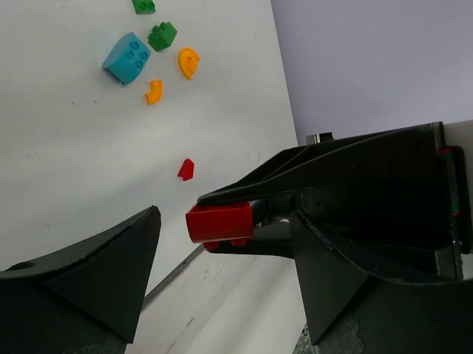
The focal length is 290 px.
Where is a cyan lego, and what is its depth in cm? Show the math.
Position in the image: (126, 62)
Edge pixels: (114, 75), (141, 41)
Span in the image = √((141 - 114)² + (75 - 41)²) = 43 px
Real span ≈ 5.6 cm
Distance from the camera = focal length × real span / span in the image = 290 × 5.6 / 43 = 37.8 cm
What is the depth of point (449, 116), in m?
0.68
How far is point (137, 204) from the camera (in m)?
0.41
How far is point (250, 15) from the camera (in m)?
0.66
